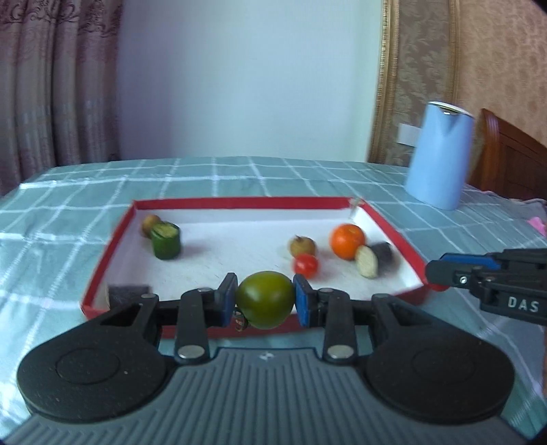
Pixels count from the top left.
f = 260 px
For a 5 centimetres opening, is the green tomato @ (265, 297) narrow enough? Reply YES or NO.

YES.

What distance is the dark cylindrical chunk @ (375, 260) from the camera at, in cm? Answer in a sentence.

From the lens, the dark cylindrical chunk @ (375, 260) is about 23.9 centimetres away.

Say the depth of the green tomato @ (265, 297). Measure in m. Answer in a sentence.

The depth of the green tomato @ (265, 297) is 0.126 metres.

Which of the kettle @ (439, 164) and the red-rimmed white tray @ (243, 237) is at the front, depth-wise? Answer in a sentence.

Of the kettle @ (439, 164) and the red-rimmed white tray @ (243, 237), nearest the camera position is the red-rimmed white tray.

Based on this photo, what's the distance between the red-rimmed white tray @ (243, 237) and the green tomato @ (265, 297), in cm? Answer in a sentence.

The straight-line distance between the red-rimmed white tray @ (243, 237) and the green tomato @ (265, 297) is 18.3 centimetres.

